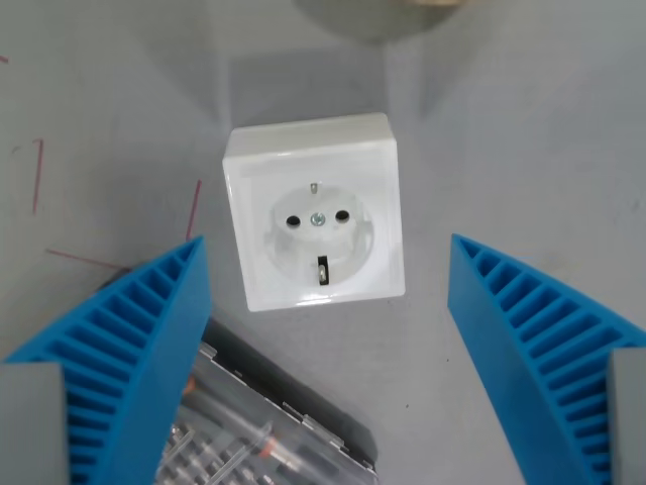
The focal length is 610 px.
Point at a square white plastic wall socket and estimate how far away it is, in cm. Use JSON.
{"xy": [313, 186], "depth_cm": 21.7}
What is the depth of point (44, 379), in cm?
9.1
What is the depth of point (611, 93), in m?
0.25
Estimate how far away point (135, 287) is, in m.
0.12
